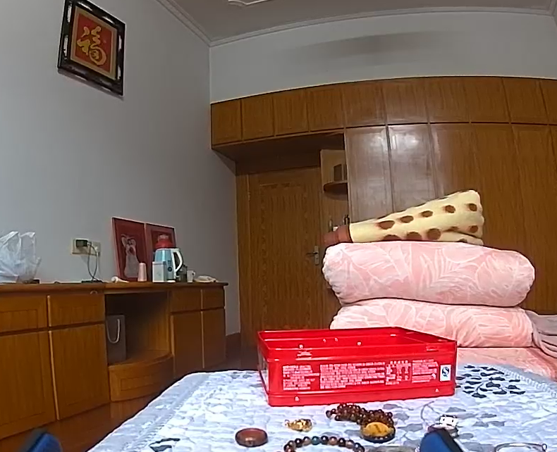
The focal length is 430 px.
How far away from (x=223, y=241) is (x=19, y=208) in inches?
100.59

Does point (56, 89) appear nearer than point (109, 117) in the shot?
Yes

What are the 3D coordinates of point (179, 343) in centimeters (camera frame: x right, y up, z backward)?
(-61.8, -72.4, -258.6)

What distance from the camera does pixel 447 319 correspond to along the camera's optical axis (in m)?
1.169

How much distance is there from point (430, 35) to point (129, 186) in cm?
315.6

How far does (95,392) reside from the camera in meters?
1.809

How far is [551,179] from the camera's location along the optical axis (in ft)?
10.839

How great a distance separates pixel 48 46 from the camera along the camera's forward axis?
2297 millimetres

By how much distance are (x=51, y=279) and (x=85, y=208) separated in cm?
54.3

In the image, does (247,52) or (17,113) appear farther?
(247,52)

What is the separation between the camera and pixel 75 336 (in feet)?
5.753

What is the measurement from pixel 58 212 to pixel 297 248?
2.617m

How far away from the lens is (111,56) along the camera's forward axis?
2.901 meters

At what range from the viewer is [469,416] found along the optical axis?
1.304 feet

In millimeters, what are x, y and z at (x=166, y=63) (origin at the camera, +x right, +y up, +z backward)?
(-966, 1514, -3676)

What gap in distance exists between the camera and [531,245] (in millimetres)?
3305

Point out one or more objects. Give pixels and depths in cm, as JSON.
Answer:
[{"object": "small brown dish", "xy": [252, 437], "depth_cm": 34.4}, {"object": "wooden desk", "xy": [70, 337], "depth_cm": 172.4}, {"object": "open red tin box", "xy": [356, 365], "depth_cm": 48.2}, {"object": "amber pendant", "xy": [377, 430], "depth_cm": 35.9}]
